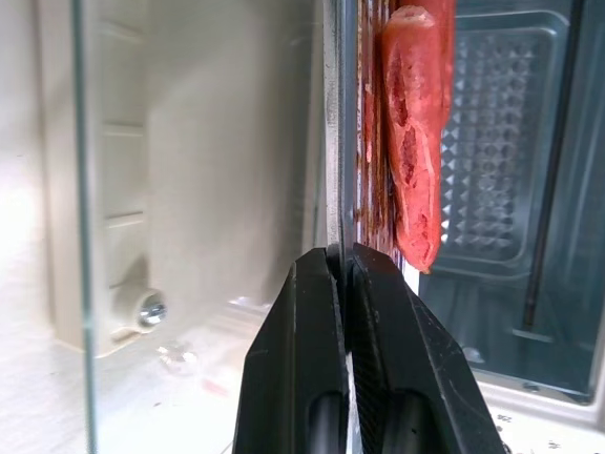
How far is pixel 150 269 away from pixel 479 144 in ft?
1.11

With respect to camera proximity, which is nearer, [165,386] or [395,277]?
[395,277]

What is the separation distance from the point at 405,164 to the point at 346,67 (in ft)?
0.15

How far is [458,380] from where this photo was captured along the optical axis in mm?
60

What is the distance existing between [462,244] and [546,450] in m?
0.23

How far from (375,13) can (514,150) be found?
32.8 centimetres

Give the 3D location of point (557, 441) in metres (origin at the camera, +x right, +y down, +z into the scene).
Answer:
(0.128, 0.108, 0.206)

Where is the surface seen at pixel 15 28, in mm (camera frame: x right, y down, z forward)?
(-79, -54, 112)

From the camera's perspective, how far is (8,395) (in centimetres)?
12.3

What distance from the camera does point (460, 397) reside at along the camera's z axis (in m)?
0.06

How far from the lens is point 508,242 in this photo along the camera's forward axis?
1.287ft

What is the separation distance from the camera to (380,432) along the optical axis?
62mm

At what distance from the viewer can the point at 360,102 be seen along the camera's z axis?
0.09 meters

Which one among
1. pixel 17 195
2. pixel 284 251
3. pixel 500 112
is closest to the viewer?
pixel 17 195

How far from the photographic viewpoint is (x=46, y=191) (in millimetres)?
123

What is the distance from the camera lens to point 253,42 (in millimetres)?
216

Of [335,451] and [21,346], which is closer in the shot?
[335,451]

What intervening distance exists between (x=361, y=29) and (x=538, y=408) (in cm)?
21.1

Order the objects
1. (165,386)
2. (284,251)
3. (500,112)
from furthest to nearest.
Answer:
(500,112)
(284,251)
(165,386)

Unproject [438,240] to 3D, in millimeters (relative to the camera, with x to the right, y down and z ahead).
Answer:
(45, 4, 138)

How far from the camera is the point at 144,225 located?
0.521 ft

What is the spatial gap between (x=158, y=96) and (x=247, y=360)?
12.8 centimetres

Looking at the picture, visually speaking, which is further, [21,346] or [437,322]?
[21,346]
